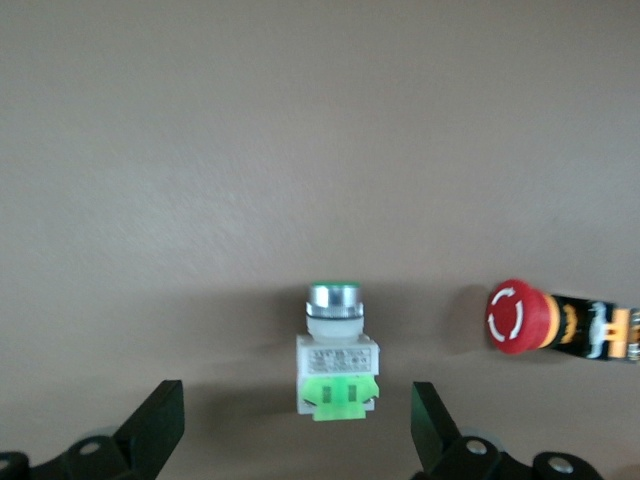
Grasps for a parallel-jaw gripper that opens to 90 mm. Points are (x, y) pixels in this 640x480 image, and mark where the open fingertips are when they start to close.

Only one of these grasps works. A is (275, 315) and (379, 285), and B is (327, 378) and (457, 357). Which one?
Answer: A

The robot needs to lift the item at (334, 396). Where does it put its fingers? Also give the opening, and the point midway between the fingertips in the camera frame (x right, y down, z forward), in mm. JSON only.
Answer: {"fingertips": [[273, 343], [388, 340]], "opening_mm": 58, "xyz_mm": [4, 48, 193]}

